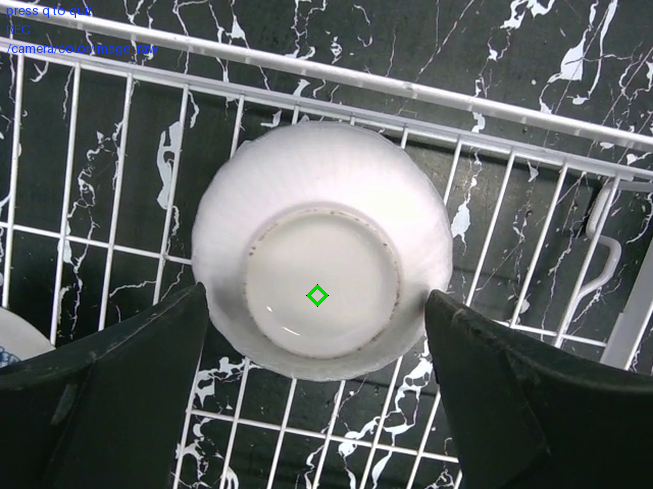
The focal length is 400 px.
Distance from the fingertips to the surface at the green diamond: 19 mm.
